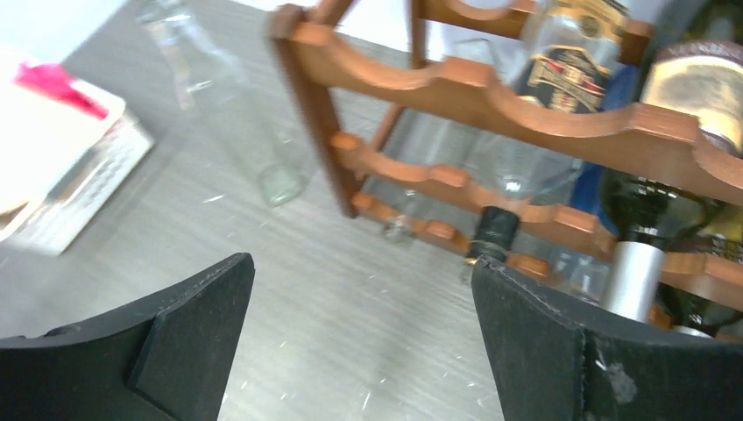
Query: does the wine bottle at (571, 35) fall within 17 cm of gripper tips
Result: no
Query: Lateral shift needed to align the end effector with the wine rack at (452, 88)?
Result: 4.9 cm right
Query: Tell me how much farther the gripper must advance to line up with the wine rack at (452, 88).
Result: 9.8 cm
